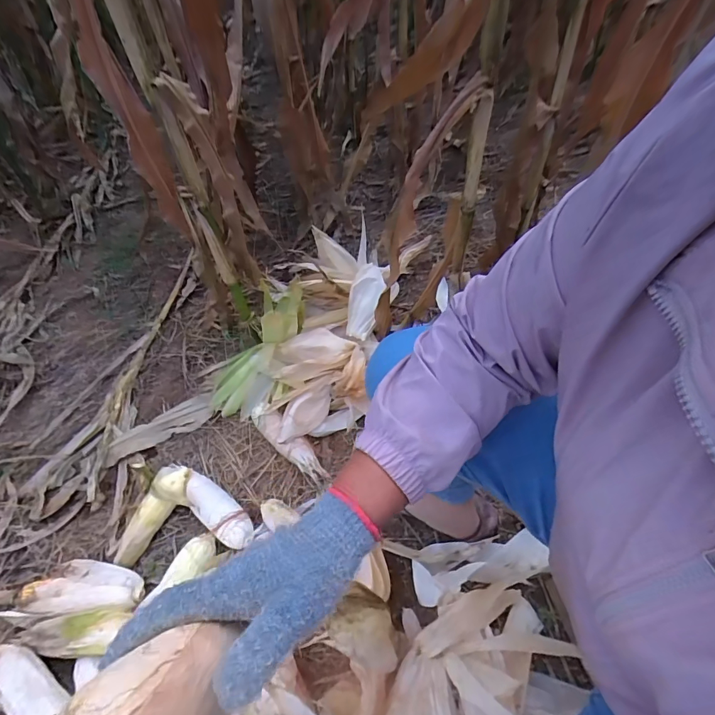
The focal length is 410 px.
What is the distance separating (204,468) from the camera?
3.103 feet

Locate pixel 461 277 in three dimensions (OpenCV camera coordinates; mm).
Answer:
(200, -154, 793)

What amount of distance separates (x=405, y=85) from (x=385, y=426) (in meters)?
0.695

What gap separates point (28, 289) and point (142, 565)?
5.058 feet

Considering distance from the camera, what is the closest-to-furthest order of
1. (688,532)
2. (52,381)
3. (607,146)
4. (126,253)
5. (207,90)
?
(688,532)
(607,146)
(207,90)
(52,381)
(126,253)

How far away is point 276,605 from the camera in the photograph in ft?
0.845

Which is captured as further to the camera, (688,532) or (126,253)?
(126,253)

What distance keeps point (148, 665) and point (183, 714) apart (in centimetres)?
3.2

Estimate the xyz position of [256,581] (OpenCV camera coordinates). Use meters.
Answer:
(-0.067, 0.148, 0.272)

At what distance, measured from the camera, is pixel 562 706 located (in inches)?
22.74

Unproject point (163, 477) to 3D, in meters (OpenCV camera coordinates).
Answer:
(-0.407, 0.251, 0.863)

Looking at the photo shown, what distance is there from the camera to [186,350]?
122.5 centimetres

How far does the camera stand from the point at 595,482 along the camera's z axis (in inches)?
10.47

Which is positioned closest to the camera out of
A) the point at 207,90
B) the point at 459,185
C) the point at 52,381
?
the point at 207,90

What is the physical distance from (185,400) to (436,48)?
95.3 cm

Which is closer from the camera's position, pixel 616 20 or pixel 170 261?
pixel 616 20

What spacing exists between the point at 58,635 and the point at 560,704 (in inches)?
31.61

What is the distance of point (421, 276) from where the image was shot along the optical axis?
1206 millimetres

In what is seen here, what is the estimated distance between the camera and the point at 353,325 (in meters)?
1.045

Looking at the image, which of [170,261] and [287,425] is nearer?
[287,425]

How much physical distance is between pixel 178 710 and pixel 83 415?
114.6 centimetres

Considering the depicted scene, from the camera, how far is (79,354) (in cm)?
135.9

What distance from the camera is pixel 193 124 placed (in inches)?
30.10
